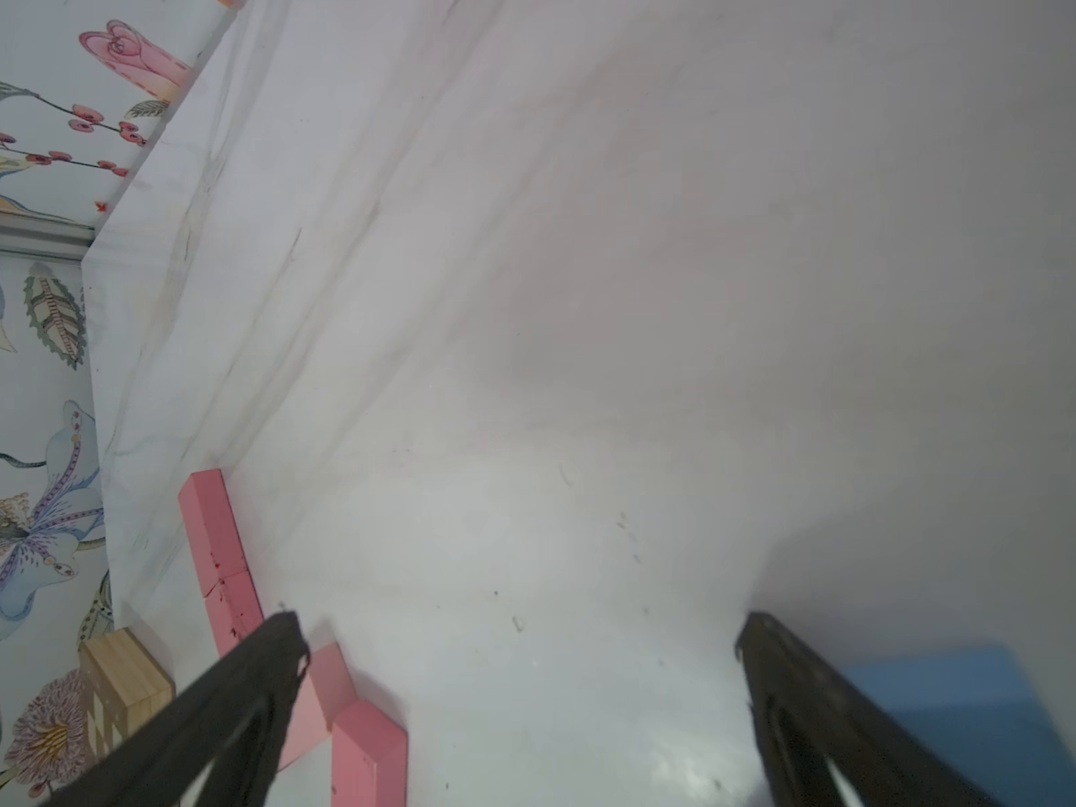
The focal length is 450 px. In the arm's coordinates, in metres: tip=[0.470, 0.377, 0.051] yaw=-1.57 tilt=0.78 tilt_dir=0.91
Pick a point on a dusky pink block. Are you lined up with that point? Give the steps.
Dusky pink block: pixel (367, 777)
Where the gripper would land if it went straight down: (598, 584)
Gap right in the picture ≈ -0.083 m
Gap up in the picture ≈ -0.082 m
Picture right, in the arm's axes = (cos(yaw), sin(yaw)) = (cos(-1.57), sin(-1.57)) = (0.001, -1.000)
Picture up, in the arm's axes = (-sin(yaw), cos(yaw)) = (1.000, 0.001)
Move = gap right × picture right + gap up × picture up = -0.083 × (0.001, -1.000) + (-0.082) × (1.000, 0.001) = (-0.082, 0.083) m
New position = tip + move = (0.470, 0.377) + (-0.082, 0.083) = (0.388, 0.460) m
Length of the move = √((-0.082)² + 0.083²) = 0.117 m
Lined up (within 0.02 m)? 0.117 ≥ 0.02, so no
